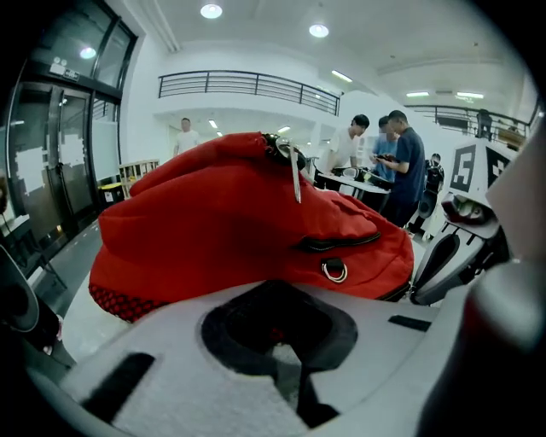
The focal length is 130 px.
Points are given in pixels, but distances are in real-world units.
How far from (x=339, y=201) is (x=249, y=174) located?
12.4 cm

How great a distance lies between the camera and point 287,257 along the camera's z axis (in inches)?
3.83

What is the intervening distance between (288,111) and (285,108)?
133 millimetres

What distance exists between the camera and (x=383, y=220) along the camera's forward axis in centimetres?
20.4

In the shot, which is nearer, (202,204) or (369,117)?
(202,204)

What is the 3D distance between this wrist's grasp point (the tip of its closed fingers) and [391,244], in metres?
0.20

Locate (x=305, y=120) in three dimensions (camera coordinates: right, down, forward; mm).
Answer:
(1089, -3224, 3608)

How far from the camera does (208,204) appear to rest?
2.34 inches

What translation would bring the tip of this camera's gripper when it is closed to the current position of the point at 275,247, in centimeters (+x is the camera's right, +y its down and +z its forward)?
(-0.7, -3.4, -2.5)

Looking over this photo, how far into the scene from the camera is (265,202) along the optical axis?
2.78 inches

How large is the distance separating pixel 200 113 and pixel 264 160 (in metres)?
4.92

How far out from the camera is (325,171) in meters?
1.49

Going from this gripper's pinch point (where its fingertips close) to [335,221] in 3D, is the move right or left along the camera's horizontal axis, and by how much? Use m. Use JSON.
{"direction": "right", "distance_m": 0.054}

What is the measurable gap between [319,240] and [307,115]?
4.89 metres

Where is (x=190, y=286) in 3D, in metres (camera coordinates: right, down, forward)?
(-0.056, 0.047, 0.073)

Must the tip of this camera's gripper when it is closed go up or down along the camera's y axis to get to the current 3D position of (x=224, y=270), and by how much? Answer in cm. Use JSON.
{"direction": "up", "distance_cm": 2.0}

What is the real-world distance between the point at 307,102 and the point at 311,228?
5199mm

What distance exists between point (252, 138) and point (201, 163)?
31 mm

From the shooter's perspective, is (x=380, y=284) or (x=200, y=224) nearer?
(x=200, y=224)

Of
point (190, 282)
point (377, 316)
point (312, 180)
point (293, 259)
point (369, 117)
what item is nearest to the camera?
point (377, 316)

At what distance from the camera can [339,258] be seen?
13.5 centimetres

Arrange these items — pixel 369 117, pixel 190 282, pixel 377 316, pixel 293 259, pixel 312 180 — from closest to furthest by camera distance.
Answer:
pixel 377 316 < pixel 190 282 < pixel 293 259 < pixel 312 180 < pixel 369 117

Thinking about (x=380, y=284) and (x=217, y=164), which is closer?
(x=217, y=164)

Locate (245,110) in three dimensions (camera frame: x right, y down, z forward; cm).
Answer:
(-81.7, -317.9, 311.4)

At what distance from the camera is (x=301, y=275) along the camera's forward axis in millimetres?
101

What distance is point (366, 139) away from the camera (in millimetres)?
2874

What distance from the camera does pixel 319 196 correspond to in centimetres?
11.6
